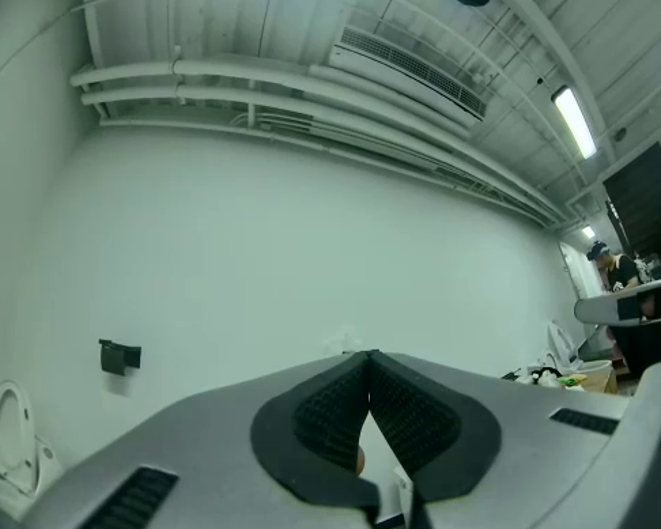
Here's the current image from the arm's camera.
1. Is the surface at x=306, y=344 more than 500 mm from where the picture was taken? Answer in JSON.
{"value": true}
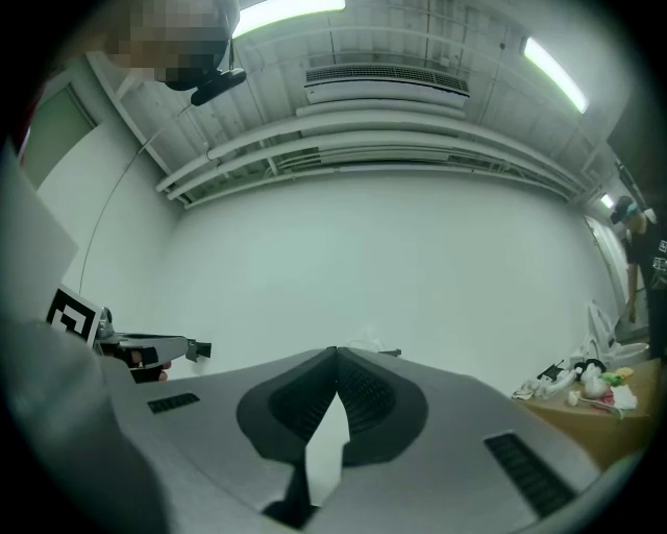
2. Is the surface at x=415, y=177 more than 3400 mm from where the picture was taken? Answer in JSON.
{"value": false}
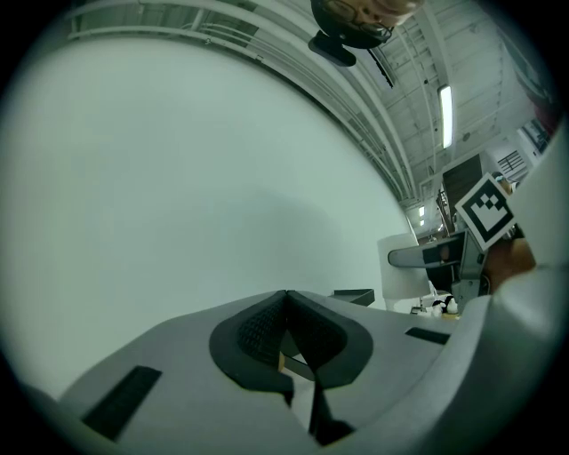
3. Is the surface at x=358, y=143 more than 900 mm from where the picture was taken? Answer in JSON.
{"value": true}
